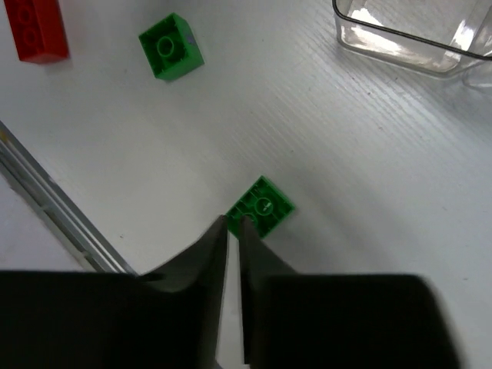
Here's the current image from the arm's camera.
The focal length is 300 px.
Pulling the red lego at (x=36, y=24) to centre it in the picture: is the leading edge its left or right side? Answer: Right
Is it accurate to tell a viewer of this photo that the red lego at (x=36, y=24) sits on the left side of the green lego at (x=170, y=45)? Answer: Yes
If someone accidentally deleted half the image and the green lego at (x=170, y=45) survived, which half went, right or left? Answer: Right
